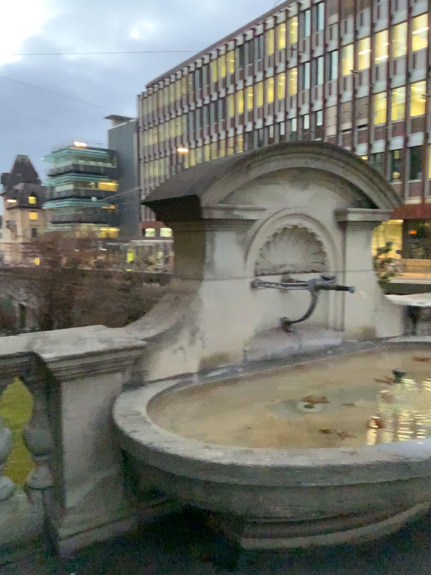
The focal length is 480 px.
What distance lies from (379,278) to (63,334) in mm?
2455

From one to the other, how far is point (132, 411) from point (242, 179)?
154 centimetres

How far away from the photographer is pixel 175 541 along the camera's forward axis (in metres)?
2.54

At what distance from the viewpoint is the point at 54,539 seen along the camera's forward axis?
95.5 inches

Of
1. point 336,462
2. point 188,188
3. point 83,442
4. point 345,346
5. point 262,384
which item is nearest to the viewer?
point 336,462

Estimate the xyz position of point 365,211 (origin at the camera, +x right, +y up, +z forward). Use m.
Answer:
(1.12, 0.52, 3.56)

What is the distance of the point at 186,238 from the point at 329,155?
3.80 feet

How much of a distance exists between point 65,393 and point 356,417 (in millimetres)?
2361

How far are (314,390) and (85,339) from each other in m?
1.82

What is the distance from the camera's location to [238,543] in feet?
8.18

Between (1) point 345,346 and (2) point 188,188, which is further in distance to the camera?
(1) point 345,346

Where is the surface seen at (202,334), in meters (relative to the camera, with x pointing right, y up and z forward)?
(-0.08, -0.32, 2.89)

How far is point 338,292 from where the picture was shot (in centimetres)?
356

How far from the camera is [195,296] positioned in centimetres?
286

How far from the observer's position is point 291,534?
244 centimetres

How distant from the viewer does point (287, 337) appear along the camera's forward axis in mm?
3357

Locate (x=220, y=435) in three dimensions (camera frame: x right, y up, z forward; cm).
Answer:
(3, -97, 300)

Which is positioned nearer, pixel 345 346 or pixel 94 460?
pixel 94 460

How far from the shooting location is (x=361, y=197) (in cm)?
352

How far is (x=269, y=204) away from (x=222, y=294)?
0.68m

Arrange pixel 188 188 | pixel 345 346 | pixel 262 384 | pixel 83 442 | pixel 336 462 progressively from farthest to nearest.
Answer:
pixel 345 346
pixel 262 384
pixel 188 188
pixel 83 442
pixel 336 462

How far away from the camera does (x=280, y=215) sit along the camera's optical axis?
10.5 ft

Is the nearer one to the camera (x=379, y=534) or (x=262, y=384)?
(x=379, y=534)
